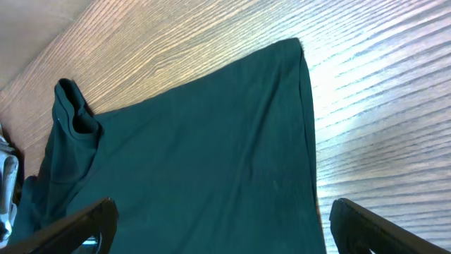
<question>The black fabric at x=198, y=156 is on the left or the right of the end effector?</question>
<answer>Left</answer>
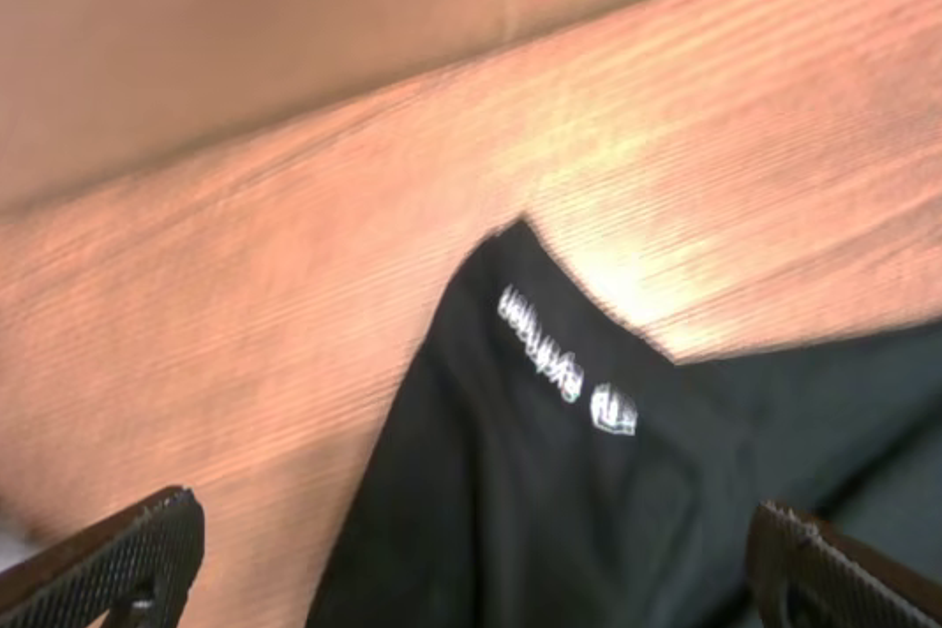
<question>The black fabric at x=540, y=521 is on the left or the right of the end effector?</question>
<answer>Right</answer>
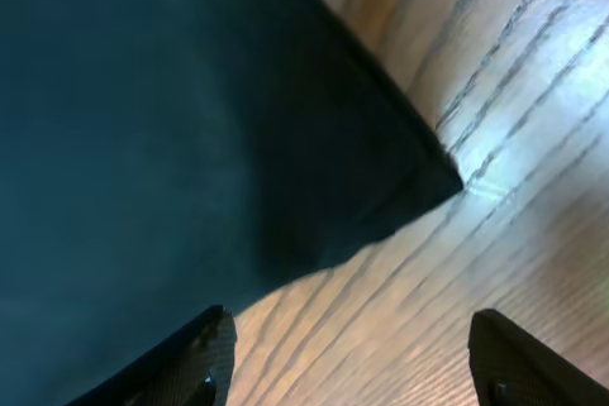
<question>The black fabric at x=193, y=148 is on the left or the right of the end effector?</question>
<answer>Left</answer>
